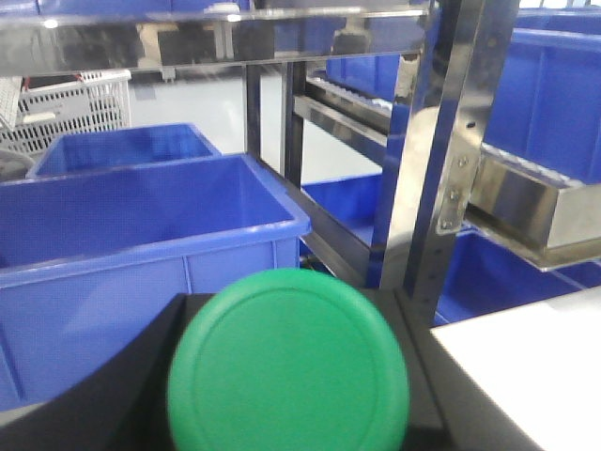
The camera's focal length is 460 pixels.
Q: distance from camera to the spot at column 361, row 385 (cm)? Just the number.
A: 7.4
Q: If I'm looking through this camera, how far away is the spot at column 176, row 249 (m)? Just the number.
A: 0.476
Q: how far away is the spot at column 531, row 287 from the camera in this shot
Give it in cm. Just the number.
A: 106.7
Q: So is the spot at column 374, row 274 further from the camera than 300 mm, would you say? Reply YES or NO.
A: YES
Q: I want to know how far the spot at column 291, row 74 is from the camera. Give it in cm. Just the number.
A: 109.3
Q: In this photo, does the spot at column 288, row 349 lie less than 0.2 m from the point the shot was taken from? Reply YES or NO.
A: YES
